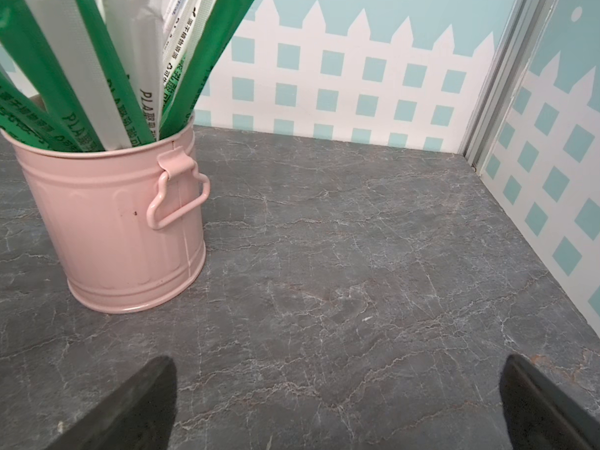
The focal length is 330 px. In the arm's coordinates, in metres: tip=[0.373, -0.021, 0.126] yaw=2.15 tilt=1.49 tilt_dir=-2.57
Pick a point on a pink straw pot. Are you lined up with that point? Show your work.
Pink straw pot: at (119, 201)
Going straight down, the gripper lands: below the image
Error right in the image ≈ -0.118 m
Error up in the image ≈ 0.094 m
Image right, in the arm's axes = (cos(yaw), sin(yaw)) = (cos(2.15), sin(2.15)) = (-0.547, 0.837)
Image up, in the arm's axes = (-sin(yaw), cos(yaw)) = (-0.837, -0.547)
Move = error right · image right + error up · image up = -0.118 · (-0.547, 0.837) + 0.094 · (-0.837, -0.547) = (-0.014, -0.150) m
Target = tip + move = (0.373, -0.021) + (-0.014, -0.150) = (0.359, -0.171) m
Length of the move = √((-0.014)² + (-0.150)²) = 0.151 m
Lined up (within 0.02 m)? 0.151 ≥ 0.02, so no
